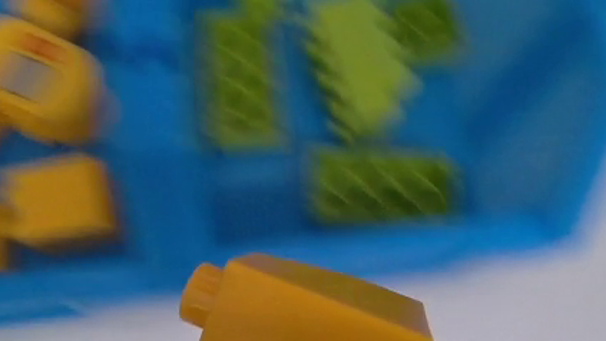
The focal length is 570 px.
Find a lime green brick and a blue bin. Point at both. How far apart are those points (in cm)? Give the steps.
Lime green brick: at (363, 185), depth ≈ 25.2 cm
Blue bin: at (527, 112), depth ≈ 21.7 cm
Offset across the image ≈ 6.3 cm
Depth offset = 25.2 - 21.7 = 3.5 cm
Total distance = √(offset across the image² + depth offset²) = √(6.3² + 3.5²) = 7.2 cm
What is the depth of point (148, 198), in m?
0.177
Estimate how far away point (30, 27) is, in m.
0.257
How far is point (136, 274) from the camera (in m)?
0.208
